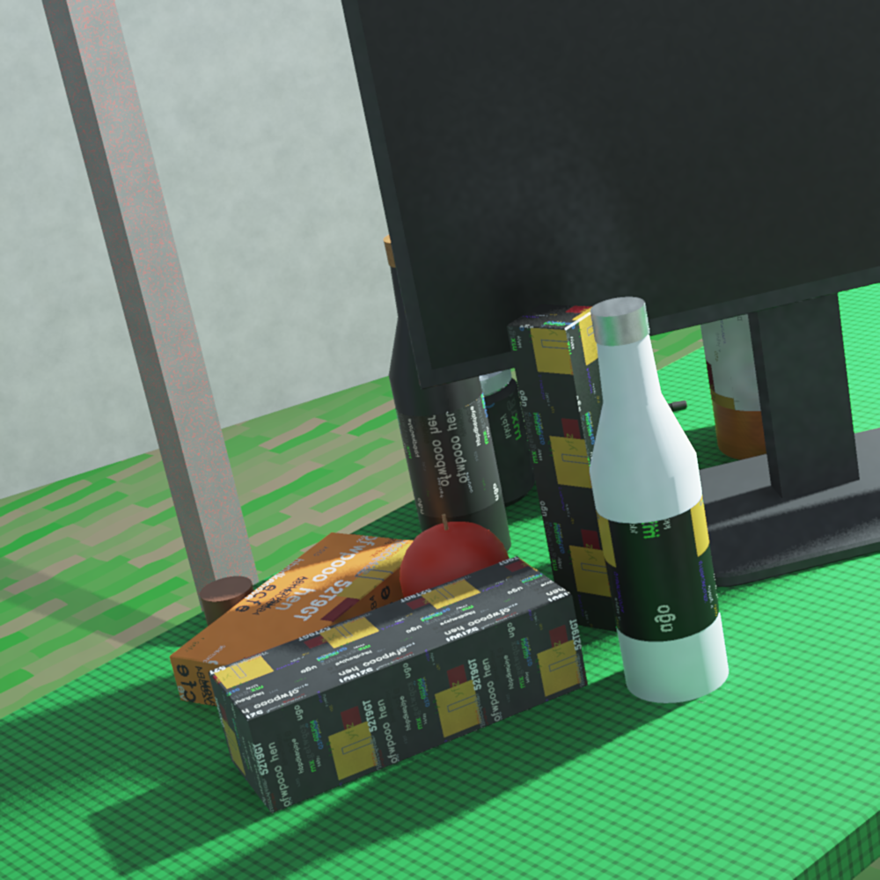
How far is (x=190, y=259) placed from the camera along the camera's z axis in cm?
399.2

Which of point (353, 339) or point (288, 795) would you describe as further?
point (353, 339)

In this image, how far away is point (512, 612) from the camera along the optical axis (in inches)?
43.45

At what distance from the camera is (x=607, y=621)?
1.189m

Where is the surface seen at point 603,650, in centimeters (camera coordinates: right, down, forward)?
(10.0, 12.9, 117.0)

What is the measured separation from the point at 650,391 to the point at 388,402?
3.041 m

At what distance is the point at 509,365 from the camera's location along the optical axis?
4.020 ft

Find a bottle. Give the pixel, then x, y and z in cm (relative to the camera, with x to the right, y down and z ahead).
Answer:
(652, 521), at (11.7, 4.5, 105.5)

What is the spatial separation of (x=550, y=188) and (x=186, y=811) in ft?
1.429

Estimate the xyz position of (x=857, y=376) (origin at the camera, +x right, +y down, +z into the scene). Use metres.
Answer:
(0.327, -0.050, 1.501)

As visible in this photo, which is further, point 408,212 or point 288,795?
point 408,212

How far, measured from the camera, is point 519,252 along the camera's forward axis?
1.200 m

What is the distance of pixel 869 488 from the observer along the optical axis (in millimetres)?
1287

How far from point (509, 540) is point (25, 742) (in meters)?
0.355

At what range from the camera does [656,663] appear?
1091 millimetres

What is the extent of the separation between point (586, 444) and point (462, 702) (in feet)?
0.559

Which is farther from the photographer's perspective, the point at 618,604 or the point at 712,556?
the point at 712,556

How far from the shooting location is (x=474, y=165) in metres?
1.177
